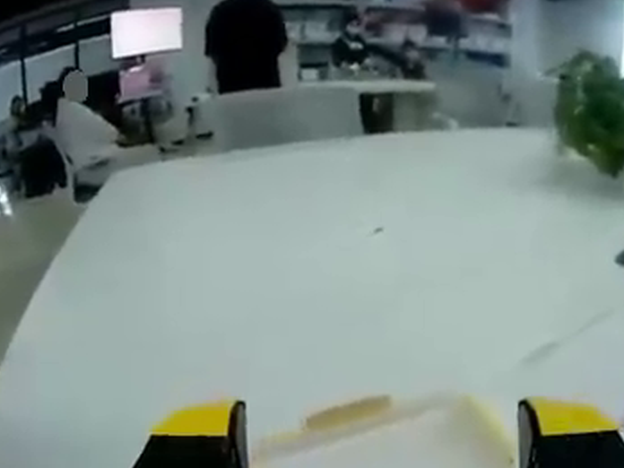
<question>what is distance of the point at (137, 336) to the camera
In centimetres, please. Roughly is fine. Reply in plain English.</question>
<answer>Roughly 35 centimetres.</answer>
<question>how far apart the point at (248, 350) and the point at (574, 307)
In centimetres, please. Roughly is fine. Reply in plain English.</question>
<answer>About 33 centimetres.</answer>
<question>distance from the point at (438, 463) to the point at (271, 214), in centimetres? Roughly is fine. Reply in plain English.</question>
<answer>Close to 46 centimetres.</answer>
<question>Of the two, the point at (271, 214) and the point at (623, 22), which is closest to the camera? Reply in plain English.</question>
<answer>the point at (271, 214)</answer>
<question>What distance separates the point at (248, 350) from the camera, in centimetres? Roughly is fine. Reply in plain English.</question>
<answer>33 centimetres, roughly.</answer>
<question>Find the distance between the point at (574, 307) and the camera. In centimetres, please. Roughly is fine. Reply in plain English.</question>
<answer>The point at (574, 307) sits about 32 centimetres away.</answer>
